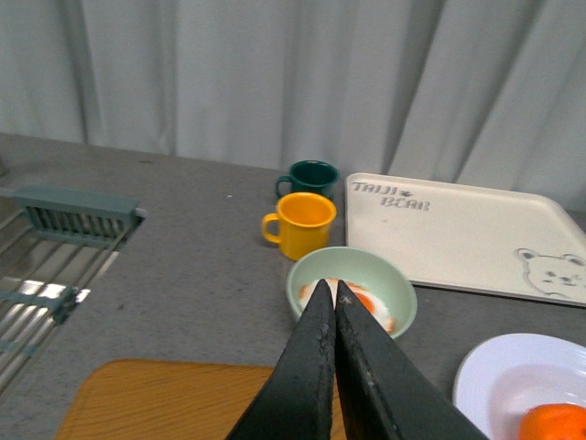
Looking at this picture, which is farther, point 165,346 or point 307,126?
point 307,126

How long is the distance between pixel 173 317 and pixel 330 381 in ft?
1.215

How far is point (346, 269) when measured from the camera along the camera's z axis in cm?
43.6

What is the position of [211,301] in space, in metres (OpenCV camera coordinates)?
(-0.095, 0.088, 0.425)

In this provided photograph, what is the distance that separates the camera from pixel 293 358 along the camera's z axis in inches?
2.71

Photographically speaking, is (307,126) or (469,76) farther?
(307,126)

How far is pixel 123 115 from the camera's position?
671 mm

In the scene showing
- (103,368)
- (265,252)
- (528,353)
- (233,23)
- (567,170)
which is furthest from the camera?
(567,170)

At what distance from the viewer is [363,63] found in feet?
1.824

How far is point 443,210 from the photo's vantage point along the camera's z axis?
61.2 cm

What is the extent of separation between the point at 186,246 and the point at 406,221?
33.7 centimetres

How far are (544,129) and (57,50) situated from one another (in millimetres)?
821

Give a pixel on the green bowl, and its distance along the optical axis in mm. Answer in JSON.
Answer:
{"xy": [385, 280], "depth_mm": 417}

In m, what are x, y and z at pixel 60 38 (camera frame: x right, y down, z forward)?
(-0.390, -0.315, 0.609)

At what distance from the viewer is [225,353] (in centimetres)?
37.1

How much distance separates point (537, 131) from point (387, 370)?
66.3 cm

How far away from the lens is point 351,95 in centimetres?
58.8

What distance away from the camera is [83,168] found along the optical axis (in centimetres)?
65.5
